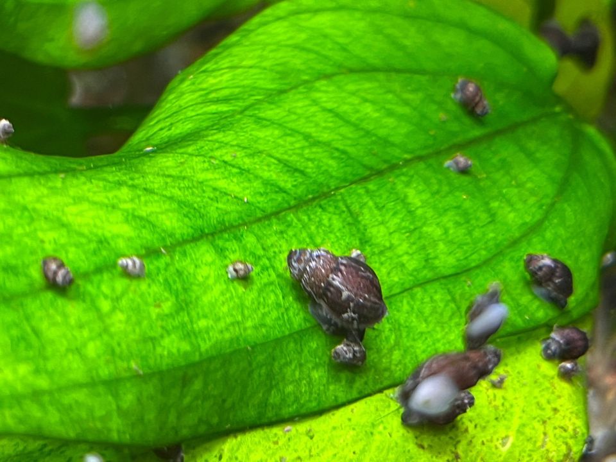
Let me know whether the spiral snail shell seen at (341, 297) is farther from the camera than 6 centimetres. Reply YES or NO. YES.
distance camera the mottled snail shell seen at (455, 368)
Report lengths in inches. About 5.1 inches.
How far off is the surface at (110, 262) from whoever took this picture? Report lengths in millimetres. 113 millimetres or so.
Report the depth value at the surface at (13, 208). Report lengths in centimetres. Looks like 11.2 centimetres.
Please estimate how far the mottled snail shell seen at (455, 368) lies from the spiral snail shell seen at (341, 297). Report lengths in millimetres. ~20 millimetres
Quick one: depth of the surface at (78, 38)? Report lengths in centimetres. About 14.6 centimetres.
